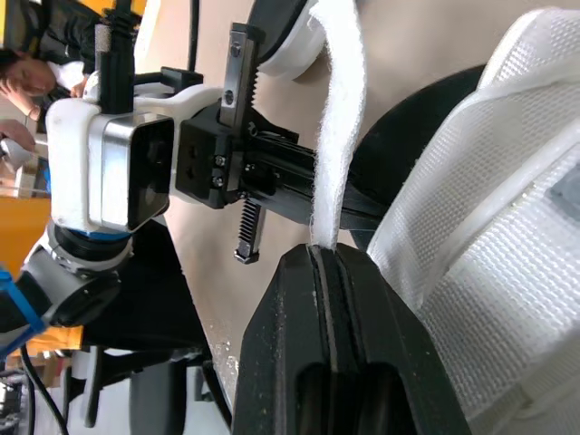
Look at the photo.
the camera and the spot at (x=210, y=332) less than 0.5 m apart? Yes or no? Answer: yes
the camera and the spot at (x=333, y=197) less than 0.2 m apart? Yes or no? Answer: yes
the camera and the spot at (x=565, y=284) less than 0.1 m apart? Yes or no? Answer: yes
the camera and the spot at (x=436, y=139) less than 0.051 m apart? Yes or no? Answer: no
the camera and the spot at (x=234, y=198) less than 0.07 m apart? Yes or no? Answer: no
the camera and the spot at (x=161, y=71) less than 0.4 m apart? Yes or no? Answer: yes
